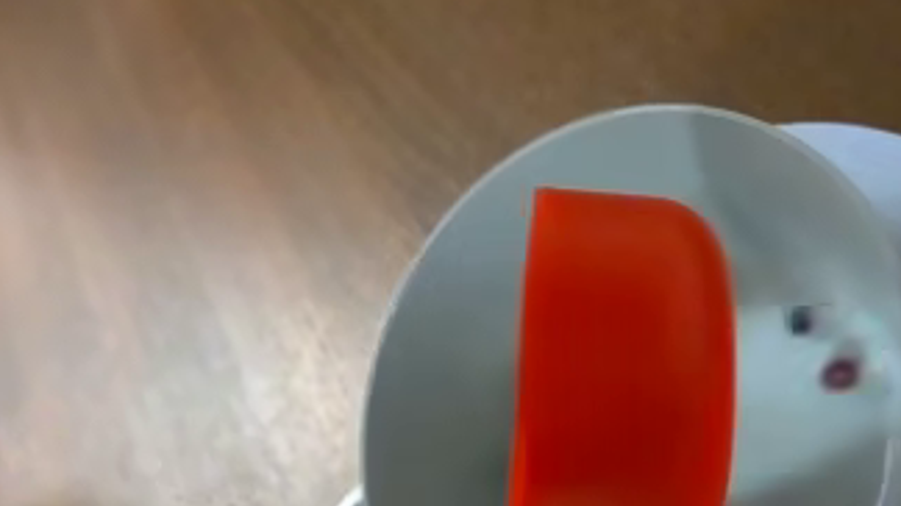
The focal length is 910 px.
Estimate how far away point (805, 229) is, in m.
0.186
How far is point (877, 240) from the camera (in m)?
0.147
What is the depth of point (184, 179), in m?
0.445
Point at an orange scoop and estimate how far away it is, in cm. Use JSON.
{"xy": [627, 318], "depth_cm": 11.1}
